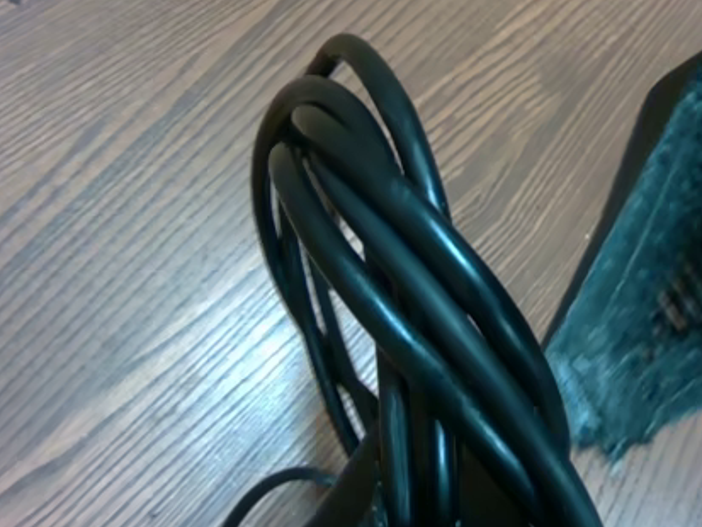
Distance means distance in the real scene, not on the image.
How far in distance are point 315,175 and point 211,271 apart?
24.9 centimetres

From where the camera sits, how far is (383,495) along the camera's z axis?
0.07m

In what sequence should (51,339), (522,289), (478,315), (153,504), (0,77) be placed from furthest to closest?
1. (0,77)
2. (522,289)
3. (51,339)
4. (153,504)
5. (478,315)

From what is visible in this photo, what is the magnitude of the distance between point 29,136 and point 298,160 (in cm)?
31.4

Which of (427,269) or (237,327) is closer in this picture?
(427,269)

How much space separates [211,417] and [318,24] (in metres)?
0.26

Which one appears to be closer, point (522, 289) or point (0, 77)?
point (522, 289)

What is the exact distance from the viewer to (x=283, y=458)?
10.86 inches

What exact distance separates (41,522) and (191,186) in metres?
0.17

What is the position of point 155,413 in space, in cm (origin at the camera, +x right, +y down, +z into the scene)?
(-9.2, 7.2, 28.1)

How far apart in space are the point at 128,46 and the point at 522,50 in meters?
0.26

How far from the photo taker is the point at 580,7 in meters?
0.40

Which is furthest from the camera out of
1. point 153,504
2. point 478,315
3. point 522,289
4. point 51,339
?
point 522,289

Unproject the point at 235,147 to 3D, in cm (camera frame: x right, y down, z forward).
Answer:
(-6.6, -6.9, 33.5)

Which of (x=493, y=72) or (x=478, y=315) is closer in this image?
(x=478, y=315)

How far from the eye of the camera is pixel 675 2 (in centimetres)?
41.3

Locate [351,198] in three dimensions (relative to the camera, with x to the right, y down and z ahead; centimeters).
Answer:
(0.0, -0.8, 6.4)

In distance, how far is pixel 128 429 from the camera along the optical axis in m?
0.28

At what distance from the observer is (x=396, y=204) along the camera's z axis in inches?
2.38

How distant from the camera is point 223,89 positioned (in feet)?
1.15

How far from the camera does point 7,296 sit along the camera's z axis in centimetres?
29.7

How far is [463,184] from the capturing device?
0.34 metres

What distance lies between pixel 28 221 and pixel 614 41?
15.84 inches
